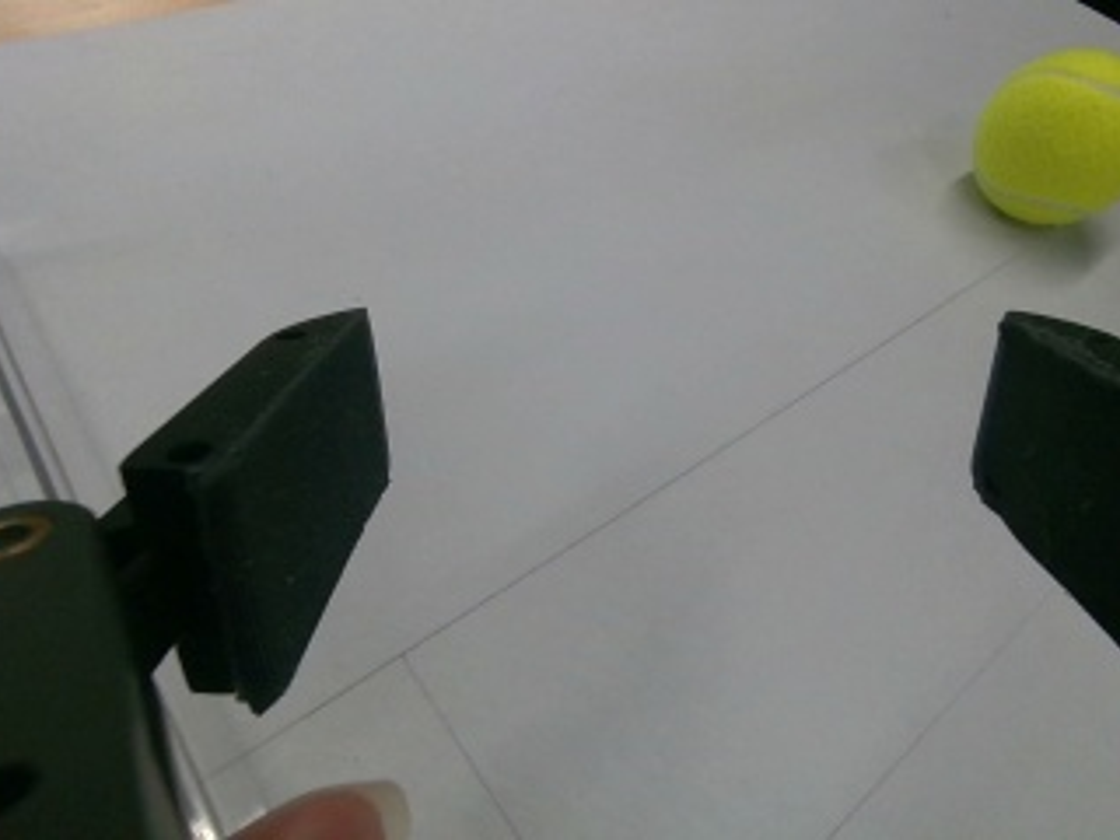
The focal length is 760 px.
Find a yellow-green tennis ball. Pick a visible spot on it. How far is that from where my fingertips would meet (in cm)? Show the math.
Where the fingertips would meet: at (667, 387), depth ≈ 10.8 cm
Yellow-green tennis ball: at (1069, 124), depth ≈ 28.2 cm
Forward = object depth − fingertip depth = 28.2 − 10.8 = 17.4 cm
Right of the fingertips ≈ 15.8 cm
Down from the fingertips ≈ -10.6 cm
Total distance = √(forward² + right² + down²) = √(17.4² + 15.8² + (-10.6)²) = 25.8 cm
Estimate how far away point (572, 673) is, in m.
0.18
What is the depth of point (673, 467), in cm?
22.2
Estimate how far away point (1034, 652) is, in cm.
20.6
